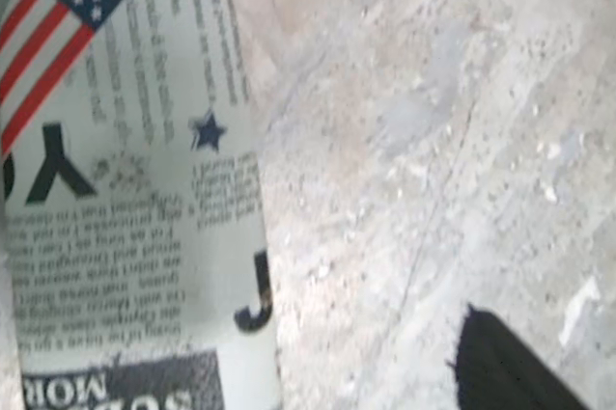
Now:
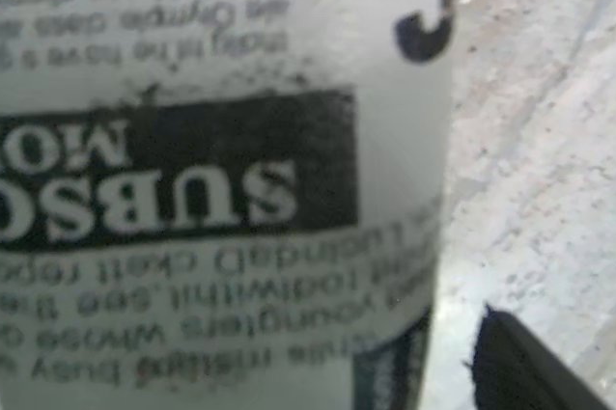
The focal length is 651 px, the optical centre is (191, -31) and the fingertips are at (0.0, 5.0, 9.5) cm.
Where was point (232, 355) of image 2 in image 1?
out of view
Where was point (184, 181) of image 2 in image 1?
[135, 406]
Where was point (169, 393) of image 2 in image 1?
out of view
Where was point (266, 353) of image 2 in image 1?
out of view
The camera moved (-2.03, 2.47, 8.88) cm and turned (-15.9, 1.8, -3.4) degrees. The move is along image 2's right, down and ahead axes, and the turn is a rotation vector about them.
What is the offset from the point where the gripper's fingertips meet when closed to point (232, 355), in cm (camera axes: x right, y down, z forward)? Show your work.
Same point in image 1: out of view, so can't triangulate
Depth ≈ 7.6 cm
Right of the camera ≈ 0.5 cm
Down from the camera ≈ 4.2 cm
From the fingertips = (right, down, depth) − fingertips = (0.5, 4.2, 7.6) − (0.0, 5.0, 9.5) = (0.5, -0.8, -1.9) cm
Between the fingers? maybe
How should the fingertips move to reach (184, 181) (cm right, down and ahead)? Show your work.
Same point in image 1: (135, 406)
Lens distortion: small
With the camera's turn undone = (135, 406) rotated by (15.9, -1.8, 3.4) degrees = (105, 177)
Parallax in x = 105 − 184 = -79 px
Pixels from centre = 105 − 191 = -86 px
Depth = (focal length × move right − pixels from centre × move ahead) ÷ parallax = (651 × (-2.03) − (-86) × 8.88) ÷ (-79) = (-1321.53 − (-763.68)) ÷ (-79) = -557.85 ÷ (-79) = 7.1 cm
Right of the camera = (x − centre x) × depth ÷ focal length = (184 − 191) × 7.1 ÷ 651 = -0.1 cm
Down from the camera = (y − centre y) × depth ÷ focal length = (181 − (-31)) × 7.1 ÷ 651 = 2.3 cm
From the fingertips = (right, down, depth) − fingertips = (-0.1, 2.3, 7.1) − (0.0, 5.0, 9.5) = (-0.1, -2.7, -2.4) cm
Between the fingers? no
